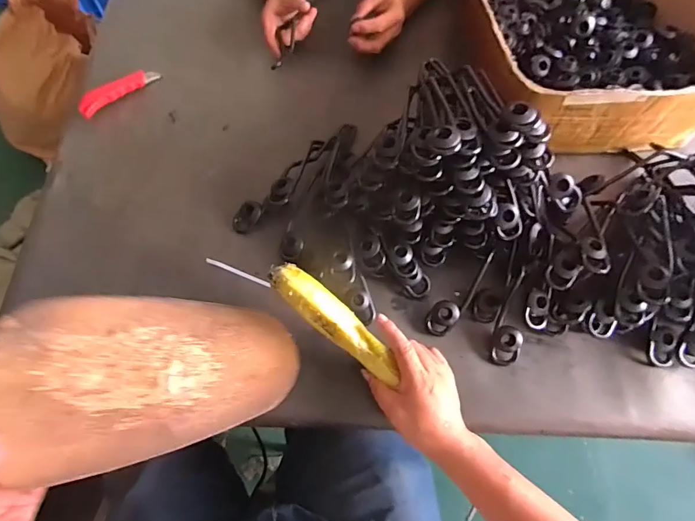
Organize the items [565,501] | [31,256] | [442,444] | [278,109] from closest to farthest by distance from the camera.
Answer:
[442,444] < [31,256] < [278,109] < [565,501]

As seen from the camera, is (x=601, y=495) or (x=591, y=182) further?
(x=601, y=495)

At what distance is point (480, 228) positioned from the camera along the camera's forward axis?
0.60m

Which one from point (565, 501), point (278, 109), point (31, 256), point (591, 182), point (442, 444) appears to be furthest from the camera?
point (565, 501)

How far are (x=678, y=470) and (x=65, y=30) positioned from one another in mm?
2114

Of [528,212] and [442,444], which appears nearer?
[442,444]

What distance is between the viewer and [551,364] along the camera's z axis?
0.57 meters

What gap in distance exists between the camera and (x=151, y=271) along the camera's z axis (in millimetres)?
582

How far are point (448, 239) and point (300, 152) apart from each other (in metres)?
0.28

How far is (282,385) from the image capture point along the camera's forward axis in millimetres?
523

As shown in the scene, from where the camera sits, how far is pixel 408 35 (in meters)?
0.81

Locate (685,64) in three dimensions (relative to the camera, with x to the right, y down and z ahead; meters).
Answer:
(0.484, -0.281, 0.669)

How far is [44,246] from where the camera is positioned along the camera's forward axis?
1.827 ft

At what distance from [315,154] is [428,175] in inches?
8.22

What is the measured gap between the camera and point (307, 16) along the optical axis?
72.5 centimetres

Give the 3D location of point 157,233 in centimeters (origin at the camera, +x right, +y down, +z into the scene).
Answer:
(-27.8, -3.9, 60.2)

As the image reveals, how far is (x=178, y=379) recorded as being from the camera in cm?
47.9

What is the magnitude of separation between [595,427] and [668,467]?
0.90 metres

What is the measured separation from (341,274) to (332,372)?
0.13 metres

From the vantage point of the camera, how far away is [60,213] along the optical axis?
1.903 ft

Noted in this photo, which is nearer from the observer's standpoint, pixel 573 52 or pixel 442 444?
pixel 442 444

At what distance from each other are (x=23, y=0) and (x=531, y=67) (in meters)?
1.34

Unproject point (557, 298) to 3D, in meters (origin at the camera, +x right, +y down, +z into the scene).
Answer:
(0.263, 0.049, 0.564)
